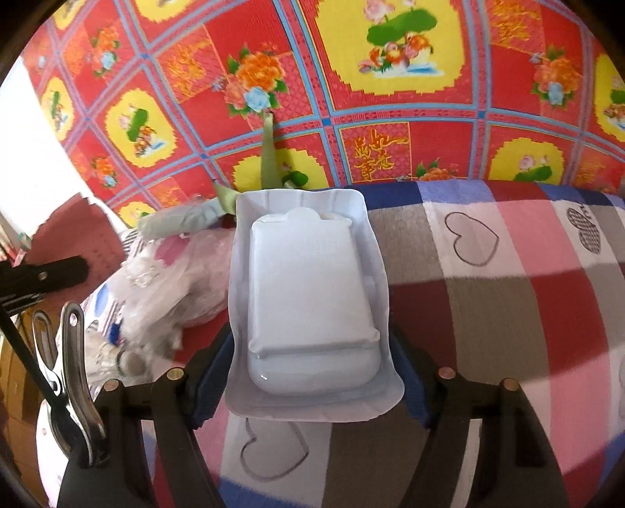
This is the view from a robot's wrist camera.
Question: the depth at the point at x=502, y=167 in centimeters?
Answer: 18.2 centimetres

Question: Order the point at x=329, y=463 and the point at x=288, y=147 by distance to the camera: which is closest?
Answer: the point at x=329, y=463

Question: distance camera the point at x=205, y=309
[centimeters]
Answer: 18.0 centimetres

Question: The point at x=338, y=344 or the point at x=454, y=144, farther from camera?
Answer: the point at x=454, y=144

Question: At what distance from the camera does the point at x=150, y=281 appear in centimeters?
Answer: 21.4 centimetres

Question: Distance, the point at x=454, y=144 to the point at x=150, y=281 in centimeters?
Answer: 33.9 centimetres

